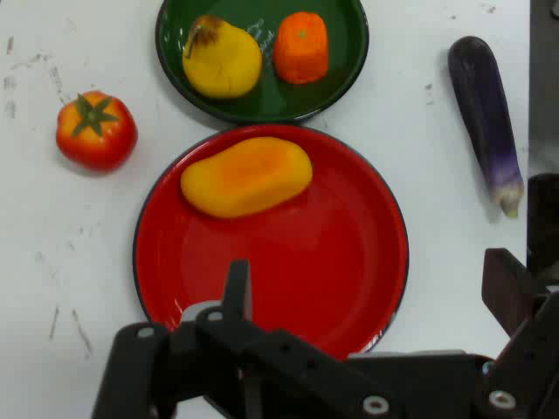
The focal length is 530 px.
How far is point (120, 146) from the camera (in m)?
0.485
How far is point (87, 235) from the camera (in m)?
0.504
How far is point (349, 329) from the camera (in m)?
0.480
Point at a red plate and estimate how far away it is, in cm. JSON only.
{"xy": [331, 261], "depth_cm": 50.4}
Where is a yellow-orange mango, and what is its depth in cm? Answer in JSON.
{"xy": [246, 176], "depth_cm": 47.2}
